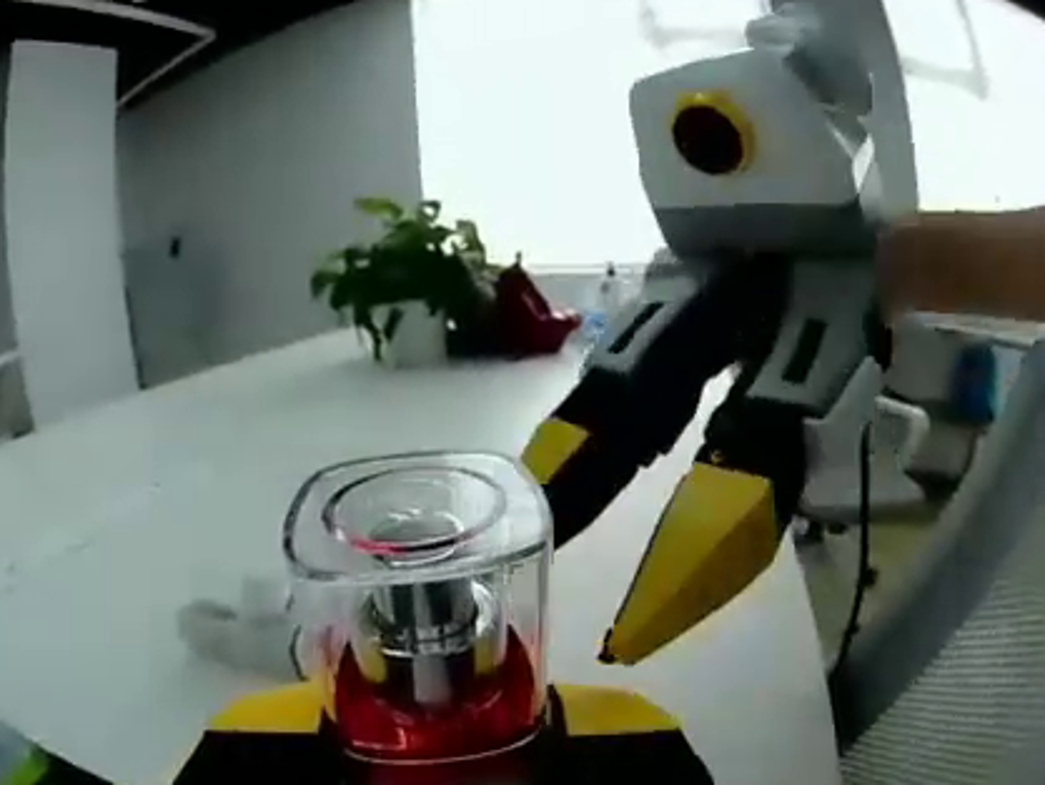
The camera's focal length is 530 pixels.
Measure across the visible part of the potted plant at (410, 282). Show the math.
Actual size ≈ 29.2 cm
Opposite edges: (350, 246), (473, 320)
Size in pixels = √((473 - 350)² + (320 - 246)²) = 144 px
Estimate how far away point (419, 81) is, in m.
2.237
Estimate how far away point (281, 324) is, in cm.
293.1
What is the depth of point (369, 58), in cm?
226.4
